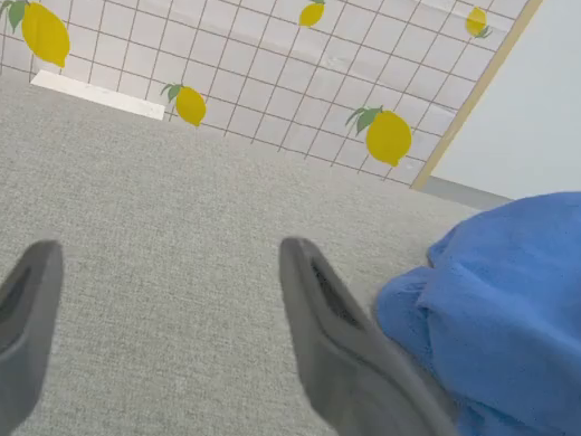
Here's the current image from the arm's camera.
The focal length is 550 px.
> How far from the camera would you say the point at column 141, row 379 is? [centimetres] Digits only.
20
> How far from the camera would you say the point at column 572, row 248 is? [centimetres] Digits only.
26
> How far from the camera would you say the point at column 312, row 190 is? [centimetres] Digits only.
39
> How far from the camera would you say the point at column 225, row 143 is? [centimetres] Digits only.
40
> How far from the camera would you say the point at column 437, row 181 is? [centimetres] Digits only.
124
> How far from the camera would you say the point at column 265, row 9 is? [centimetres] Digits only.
83
